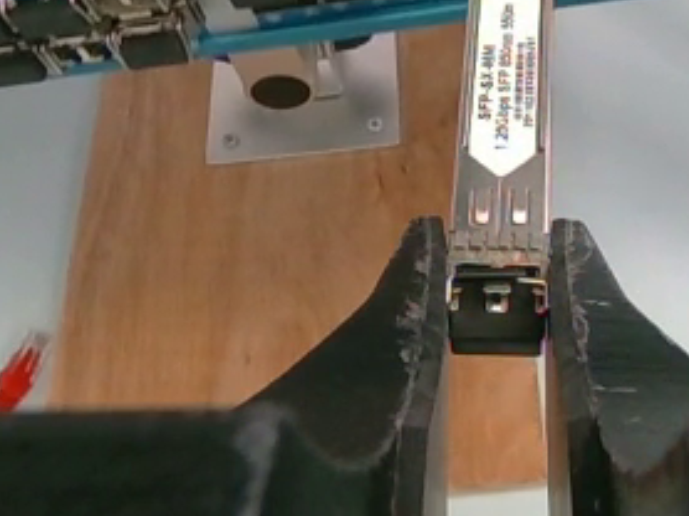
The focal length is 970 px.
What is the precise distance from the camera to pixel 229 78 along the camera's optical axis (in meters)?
0.53

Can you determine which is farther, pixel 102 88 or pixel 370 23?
pixel 102 88

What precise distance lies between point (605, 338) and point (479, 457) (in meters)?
0.34

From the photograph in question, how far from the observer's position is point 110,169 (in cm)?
52.1

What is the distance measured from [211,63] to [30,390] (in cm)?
18.6

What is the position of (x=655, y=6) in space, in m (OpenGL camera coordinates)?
(0.173, 0.140, -0.514)

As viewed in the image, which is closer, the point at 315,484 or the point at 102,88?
the point at 315,484

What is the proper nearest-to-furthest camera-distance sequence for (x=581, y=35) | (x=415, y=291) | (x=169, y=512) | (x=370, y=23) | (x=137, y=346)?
1. (x=169, y=512)
2. (x=415, y=291)
3. (x=370, y=23)
4. (x=137, y=346)
5. (x=581, y=35)

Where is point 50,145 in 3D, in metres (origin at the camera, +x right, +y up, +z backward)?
(-0.154, 0.062, -0.547)

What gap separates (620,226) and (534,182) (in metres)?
0.35

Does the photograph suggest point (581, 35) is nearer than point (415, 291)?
No

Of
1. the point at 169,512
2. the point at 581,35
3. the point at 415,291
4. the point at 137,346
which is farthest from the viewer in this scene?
the point at 581,35

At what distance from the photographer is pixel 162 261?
0.49 m

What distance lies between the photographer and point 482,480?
0.42 m

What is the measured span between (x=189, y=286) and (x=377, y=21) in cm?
30.1

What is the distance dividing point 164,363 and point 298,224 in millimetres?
87

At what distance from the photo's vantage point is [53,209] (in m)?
0.53

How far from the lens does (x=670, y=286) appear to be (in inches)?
17.56

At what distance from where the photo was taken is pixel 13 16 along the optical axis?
7.28 inches

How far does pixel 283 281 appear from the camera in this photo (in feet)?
1.56

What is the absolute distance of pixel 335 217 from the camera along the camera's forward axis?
484 millimetres

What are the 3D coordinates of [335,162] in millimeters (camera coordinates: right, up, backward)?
(-4, 49, -497)
